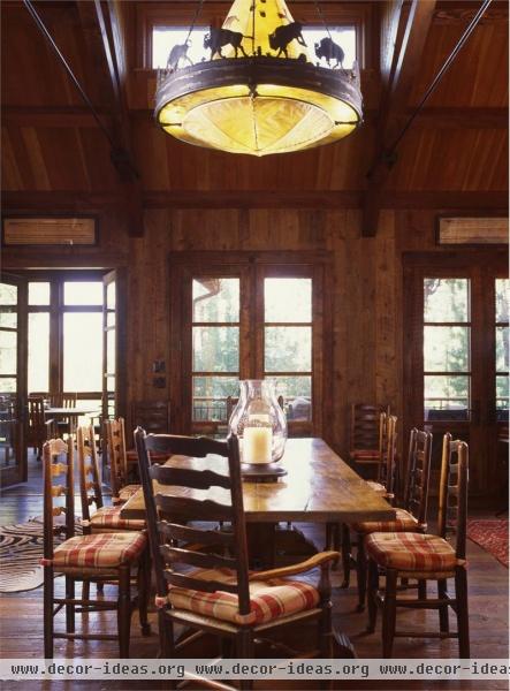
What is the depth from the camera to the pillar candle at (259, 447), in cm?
307.2
